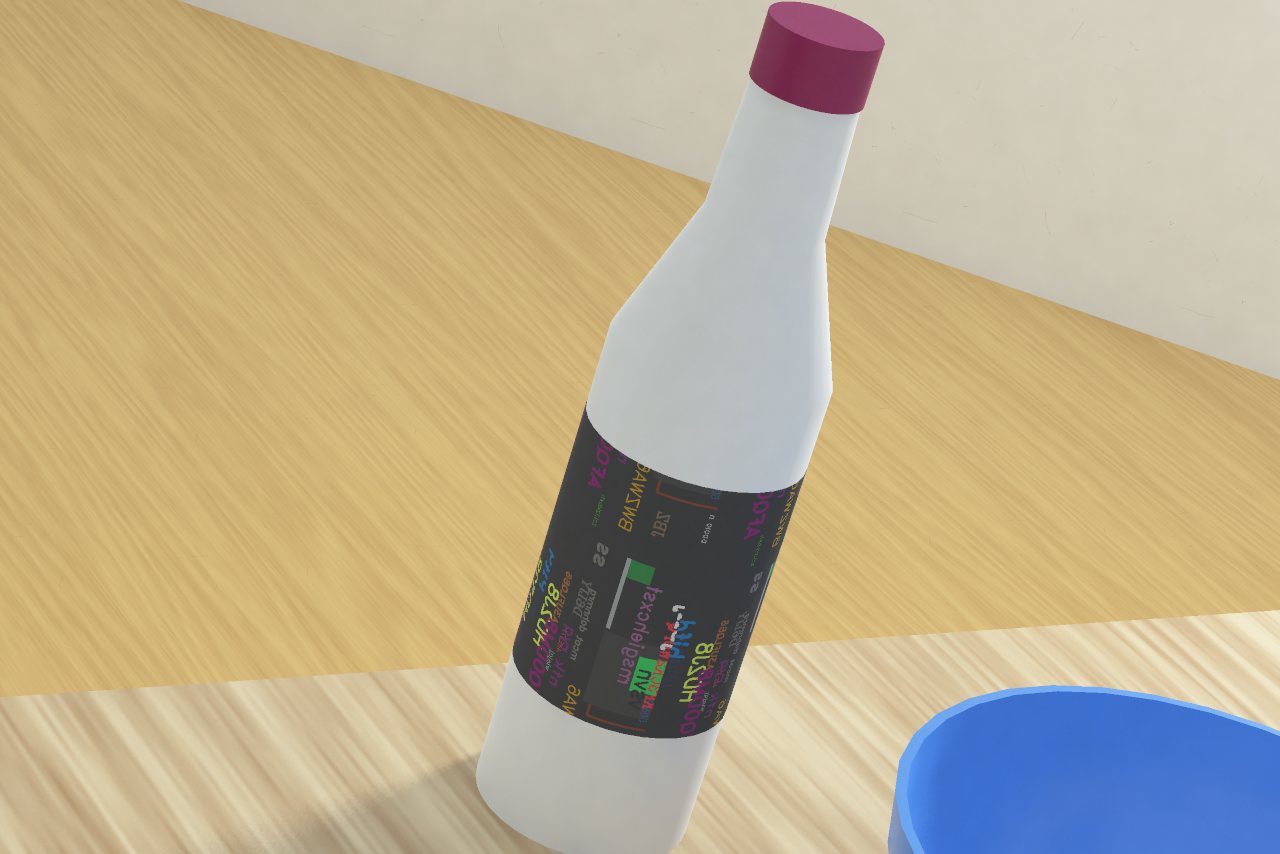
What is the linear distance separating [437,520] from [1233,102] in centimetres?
126.2

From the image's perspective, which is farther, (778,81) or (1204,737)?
(1204,737)

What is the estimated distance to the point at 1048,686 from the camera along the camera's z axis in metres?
0.911

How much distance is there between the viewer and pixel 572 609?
0.880 metres

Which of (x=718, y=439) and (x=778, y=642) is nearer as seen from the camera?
(x=718, y=439)

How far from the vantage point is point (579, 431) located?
880 millimetres

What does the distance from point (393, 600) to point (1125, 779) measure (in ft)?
6.659

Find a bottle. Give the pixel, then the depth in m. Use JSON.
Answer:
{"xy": [684, 473], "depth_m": 0.855}

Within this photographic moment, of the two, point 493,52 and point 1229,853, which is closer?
point 1229,853

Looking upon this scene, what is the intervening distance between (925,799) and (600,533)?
109mm

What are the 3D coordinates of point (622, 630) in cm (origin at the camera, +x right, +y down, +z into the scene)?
(-0.5, 5.3, 87.5)

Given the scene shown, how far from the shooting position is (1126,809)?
92.6 cm

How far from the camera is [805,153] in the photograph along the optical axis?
2.736ft

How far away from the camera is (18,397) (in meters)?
3.068

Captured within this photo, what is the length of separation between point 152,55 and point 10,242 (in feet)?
2.018

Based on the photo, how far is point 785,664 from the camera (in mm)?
1032

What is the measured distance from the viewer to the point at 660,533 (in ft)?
2.829

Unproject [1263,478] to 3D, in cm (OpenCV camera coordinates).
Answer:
(68.3, 5.6, 370.6)
